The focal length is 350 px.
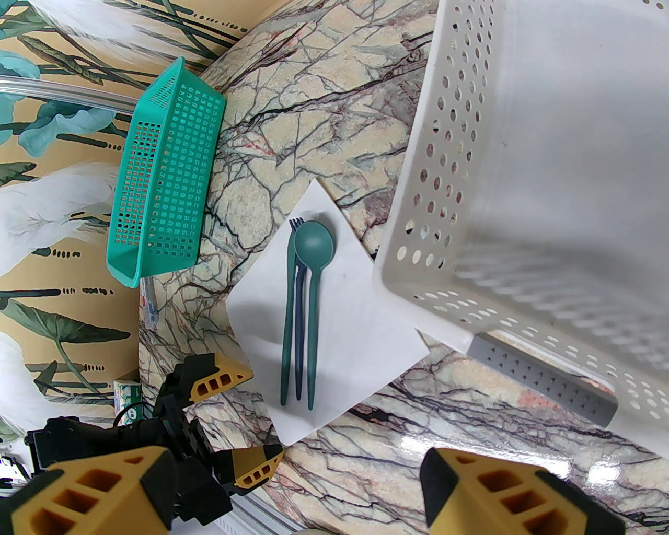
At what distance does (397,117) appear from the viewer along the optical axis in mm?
272

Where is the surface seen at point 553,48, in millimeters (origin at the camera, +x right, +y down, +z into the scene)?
(185, -163, 159)

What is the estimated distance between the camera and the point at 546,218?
0.18 meters

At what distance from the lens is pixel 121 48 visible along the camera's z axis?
529mm

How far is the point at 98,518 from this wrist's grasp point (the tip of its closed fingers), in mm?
61

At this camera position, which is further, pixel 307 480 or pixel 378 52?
pixel 307 480

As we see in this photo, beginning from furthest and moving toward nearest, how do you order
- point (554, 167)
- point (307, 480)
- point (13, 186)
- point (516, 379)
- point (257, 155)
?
1. point (13, 186)
2. point (257, 155)
3. point (307, 480)
4. point (554, 167)
5. point (516, 379)

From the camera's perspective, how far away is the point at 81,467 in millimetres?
63

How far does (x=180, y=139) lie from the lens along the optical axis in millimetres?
451

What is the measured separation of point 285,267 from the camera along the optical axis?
1.188 feet

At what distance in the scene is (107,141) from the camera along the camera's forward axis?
2.432 ft

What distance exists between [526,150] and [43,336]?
0.90 m

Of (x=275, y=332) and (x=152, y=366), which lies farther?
(x=152, y=366)

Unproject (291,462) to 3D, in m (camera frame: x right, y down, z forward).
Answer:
(-0.011, 0.205, 0.335)

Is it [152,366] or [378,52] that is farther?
[152,366]

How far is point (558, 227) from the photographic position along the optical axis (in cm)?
17.1

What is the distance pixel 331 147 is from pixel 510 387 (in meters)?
0.27

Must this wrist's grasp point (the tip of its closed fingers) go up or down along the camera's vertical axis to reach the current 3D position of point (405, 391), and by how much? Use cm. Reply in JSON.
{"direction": "down", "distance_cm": 4.4}

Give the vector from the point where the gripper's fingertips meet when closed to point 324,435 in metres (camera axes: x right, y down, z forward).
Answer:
(0.019, 0.107, 0.216)

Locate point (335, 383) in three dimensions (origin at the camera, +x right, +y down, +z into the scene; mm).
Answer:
(29, 100, 301)

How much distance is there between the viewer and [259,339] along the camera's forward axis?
386 mm

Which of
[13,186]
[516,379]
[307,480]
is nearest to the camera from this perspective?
[516,379]

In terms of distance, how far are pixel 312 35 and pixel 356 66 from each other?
0.11 m

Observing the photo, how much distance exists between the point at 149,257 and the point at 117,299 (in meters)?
0.41

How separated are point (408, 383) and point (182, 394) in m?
0.19

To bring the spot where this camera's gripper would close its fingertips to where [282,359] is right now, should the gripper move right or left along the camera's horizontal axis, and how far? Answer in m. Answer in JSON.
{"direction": "left", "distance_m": 0.022}

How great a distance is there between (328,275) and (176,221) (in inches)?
10.52
